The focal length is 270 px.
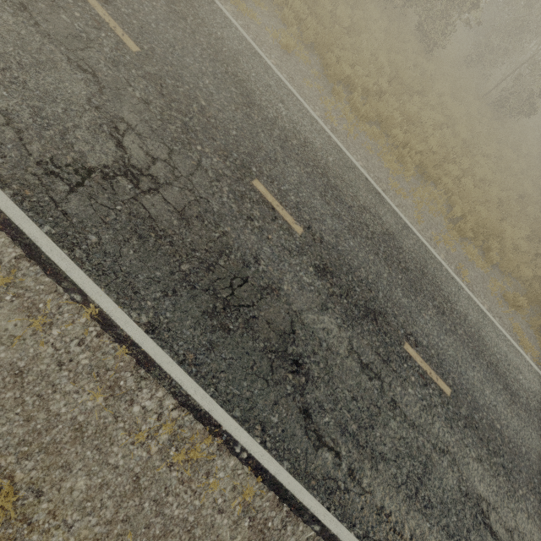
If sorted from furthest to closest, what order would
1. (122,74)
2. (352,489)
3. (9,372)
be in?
(122,74)
(352,489)
(9,372)

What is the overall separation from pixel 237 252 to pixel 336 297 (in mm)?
2308

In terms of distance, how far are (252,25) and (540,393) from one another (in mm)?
14172

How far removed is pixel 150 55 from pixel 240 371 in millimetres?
6550

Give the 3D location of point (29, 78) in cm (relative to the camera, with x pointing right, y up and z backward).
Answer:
(-391, 312, -438)

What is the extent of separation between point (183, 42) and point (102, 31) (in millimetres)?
1669

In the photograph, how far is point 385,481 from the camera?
488 centimetres

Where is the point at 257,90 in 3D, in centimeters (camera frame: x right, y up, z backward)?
(-33, 458, -689)

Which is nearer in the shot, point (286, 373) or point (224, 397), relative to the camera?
point (224, 397)

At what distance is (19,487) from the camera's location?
305 centimetres

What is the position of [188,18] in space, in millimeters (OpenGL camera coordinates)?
(-2014, 6165, -6609)

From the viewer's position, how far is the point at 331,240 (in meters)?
6.23

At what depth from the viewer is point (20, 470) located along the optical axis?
10.2 feet

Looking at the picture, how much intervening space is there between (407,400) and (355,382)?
1393 millimetres

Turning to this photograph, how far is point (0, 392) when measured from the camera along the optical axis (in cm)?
323

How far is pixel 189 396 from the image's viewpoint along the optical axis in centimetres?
400

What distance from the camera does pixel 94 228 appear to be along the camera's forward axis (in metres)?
4.11

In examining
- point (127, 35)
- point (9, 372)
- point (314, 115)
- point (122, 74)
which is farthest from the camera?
point (314, 115)

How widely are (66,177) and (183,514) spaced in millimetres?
5120

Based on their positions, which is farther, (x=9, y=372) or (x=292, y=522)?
(x=292, y=522)

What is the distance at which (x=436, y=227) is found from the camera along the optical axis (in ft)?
30.0

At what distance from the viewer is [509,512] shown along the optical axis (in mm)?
5922

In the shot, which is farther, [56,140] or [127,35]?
[127,35]
